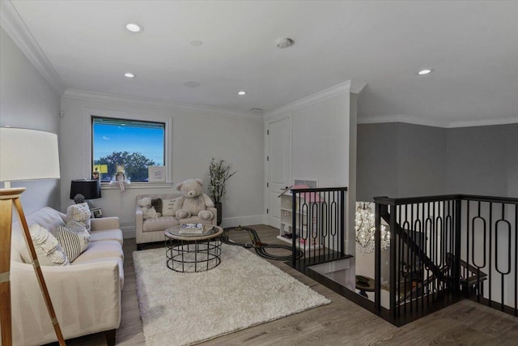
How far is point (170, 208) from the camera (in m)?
4.45
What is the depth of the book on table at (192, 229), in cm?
326.0
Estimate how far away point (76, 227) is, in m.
2.71
